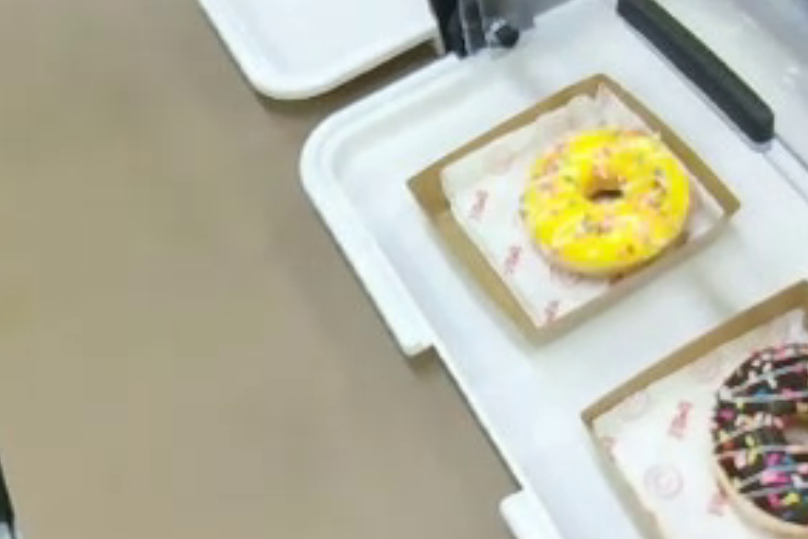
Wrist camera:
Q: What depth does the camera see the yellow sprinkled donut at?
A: Approx. 21.6 inches
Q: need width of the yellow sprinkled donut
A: Approx. 3.6 inches
